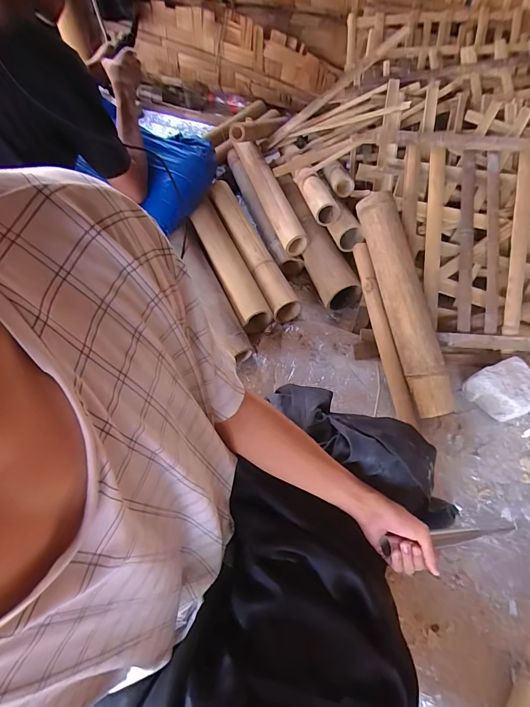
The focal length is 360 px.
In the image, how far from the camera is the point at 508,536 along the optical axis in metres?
0.684

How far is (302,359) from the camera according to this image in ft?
2.878

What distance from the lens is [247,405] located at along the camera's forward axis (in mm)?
462

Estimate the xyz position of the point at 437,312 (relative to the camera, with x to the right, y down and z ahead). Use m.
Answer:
(0.434, -0.102, 0.894)

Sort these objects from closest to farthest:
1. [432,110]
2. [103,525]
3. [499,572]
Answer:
1. [103,525]
2. [499,572]
3. [432,110]

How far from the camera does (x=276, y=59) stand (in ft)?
3.879

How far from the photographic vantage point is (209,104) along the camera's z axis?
55.87 inches

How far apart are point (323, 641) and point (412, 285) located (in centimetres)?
68.2

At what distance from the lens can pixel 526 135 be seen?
89.1 cm

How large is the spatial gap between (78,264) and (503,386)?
2.752 ft

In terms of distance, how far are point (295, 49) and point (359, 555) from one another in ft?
4.623

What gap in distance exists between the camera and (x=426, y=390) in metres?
0.750

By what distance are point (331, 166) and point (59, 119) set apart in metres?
0.658

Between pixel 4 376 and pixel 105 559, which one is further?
pixel 105 559

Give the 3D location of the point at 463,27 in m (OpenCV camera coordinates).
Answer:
(0.598, -0.981, 1.068)

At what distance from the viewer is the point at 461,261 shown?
2.907ft

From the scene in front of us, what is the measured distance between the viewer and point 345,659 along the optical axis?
1.523 ft

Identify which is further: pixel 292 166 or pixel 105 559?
pixel 292 166

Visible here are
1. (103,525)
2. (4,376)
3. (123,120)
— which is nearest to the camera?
(4,376)

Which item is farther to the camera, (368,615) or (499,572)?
(499,572)

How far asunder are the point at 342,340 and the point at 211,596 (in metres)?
0.614

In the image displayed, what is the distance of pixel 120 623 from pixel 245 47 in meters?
1.547

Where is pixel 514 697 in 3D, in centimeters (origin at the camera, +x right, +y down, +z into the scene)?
(38.2, 52.6, 54.4)
